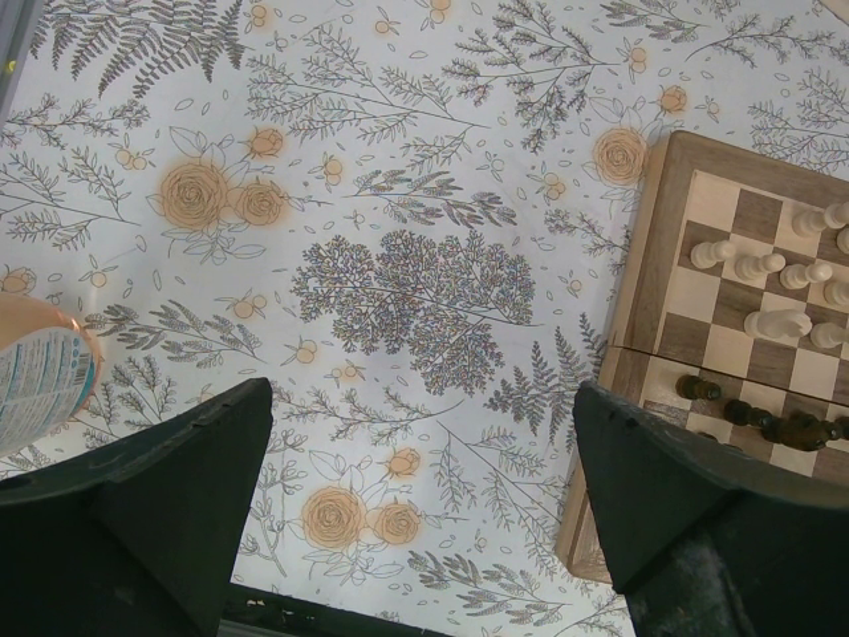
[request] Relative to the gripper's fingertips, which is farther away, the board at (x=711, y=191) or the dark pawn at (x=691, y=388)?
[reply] The board
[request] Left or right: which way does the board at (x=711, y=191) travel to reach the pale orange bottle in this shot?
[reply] Left
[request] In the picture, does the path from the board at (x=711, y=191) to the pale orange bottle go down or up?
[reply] Down
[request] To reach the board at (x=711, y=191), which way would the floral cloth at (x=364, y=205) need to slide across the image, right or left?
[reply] Right
